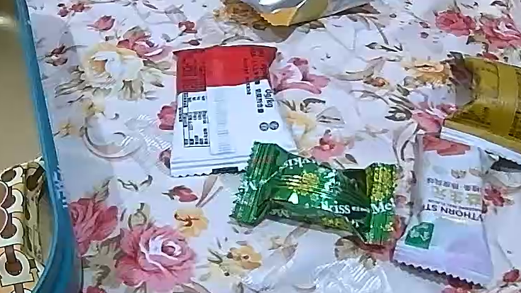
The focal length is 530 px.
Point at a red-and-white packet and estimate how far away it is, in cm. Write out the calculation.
Location: (226, 111)
Edges: (176, 114), (275, 102)
Size in the image = √((275 − 176)² + (114 − 102)²) = 100 px
Real size ≈ 4.1 cm
Depth = focal length × real size / size in the image = 530 × 4.1 / 100 = 21.7 cm
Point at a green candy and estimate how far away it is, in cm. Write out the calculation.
Location: (314, 193)
Edges: (240, 182), (393, 205)
Size in the image = √((393 − 240)² + (205 − 182)²) = 155 px
Real size ≈ 5.7 cm
Depth = focal length × real size / size in the image = 530 × 5.7 / 155 = 19.5 cm
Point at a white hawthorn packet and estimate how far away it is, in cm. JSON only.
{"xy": [449, 211], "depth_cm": 18.1}
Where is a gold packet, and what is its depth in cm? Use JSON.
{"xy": [502, 111], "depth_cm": 19.8}
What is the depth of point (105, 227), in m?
0.193
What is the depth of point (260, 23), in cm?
26.1
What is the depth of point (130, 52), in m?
0.246
